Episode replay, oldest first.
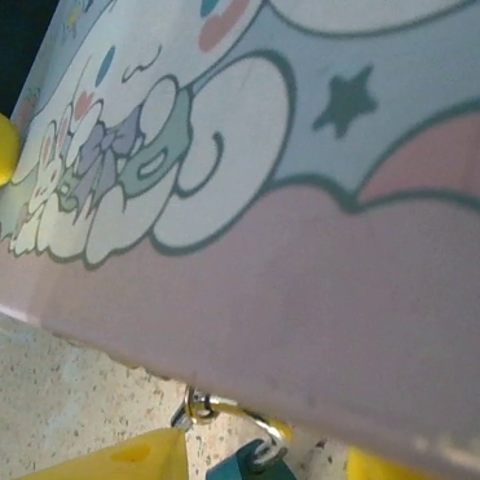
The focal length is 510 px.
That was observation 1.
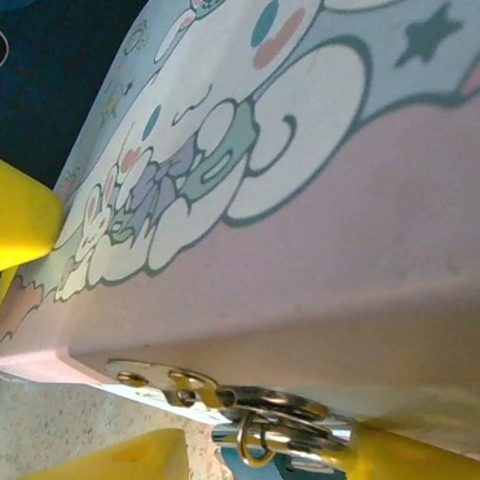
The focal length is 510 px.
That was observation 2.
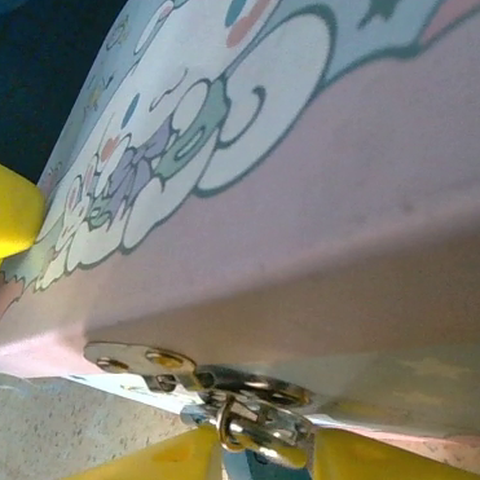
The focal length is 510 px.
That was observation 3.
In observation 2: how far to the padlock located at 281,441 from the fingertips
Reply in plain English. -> 1.3cm from the fingertips.
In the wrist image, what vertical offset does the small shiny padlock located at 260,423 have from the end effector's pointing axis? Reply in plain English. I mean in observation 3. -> About 1.0cm up.
